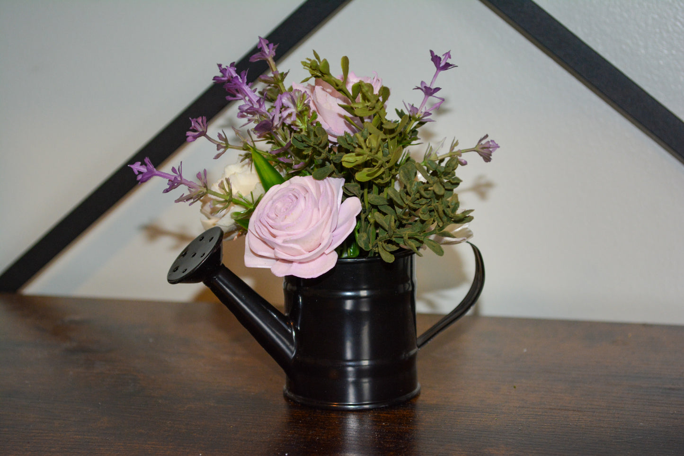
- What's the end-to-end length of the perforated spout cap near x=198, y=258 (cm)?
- In the real world, the longest dimension of the perforated spout cap near x=198, y=258 is about 4.1 cm.
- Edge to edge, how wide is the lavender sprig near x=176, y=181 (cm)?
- The real-world width of the lavender sprig near x=176, y=181 is close to 2.3 cm.
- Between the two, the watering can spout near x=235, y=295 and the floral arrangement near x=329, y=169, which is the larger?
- Of the watering can spout near x=235, y=295 and the floral arrangement near x=329, y=169, the object with the longer maximum extent is the floral arrangement.
